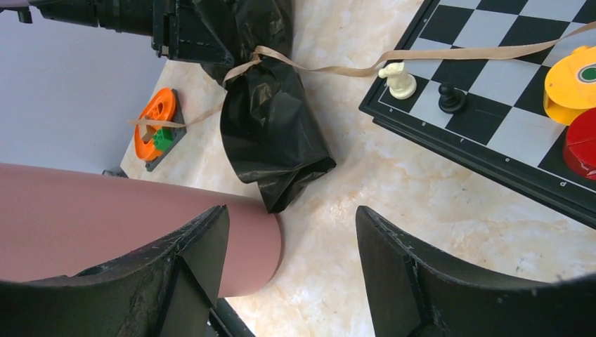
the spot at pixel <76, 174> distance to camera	24 centimeters
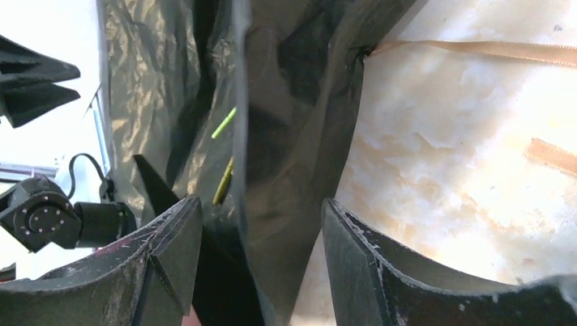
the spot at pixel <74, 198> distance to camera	66 centimeters
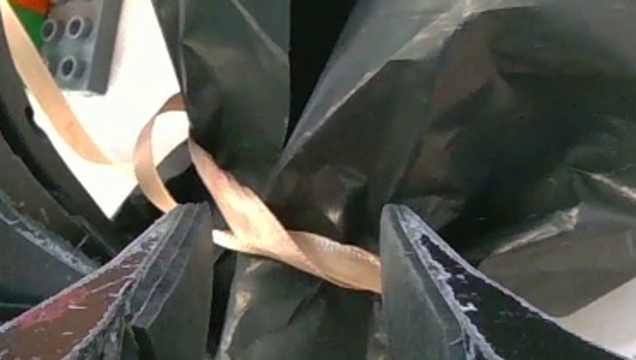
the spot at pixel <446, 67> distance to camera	12 centimeters
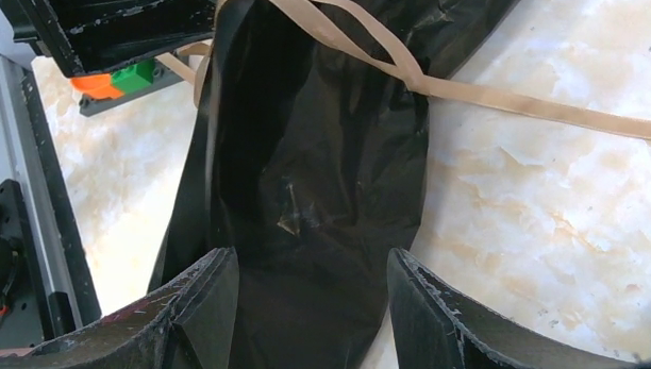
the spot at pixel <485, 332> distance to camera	8 centimeters
